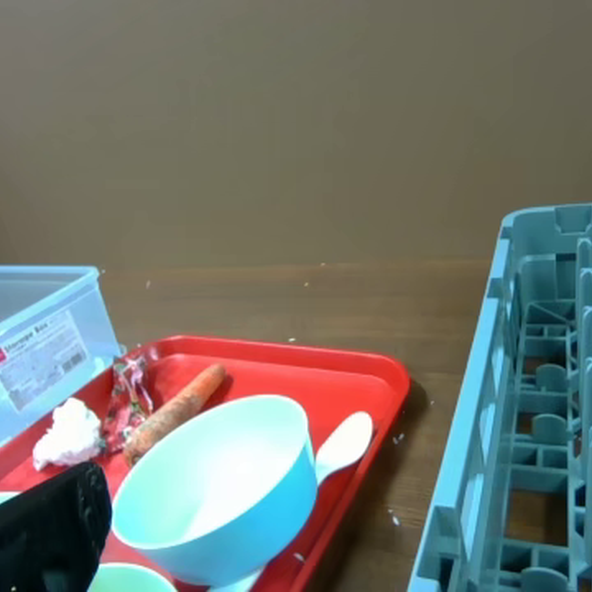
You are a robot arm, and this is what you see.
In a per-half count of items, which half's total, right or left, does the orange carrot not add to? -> right
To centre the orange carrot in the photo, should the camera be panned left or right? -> left
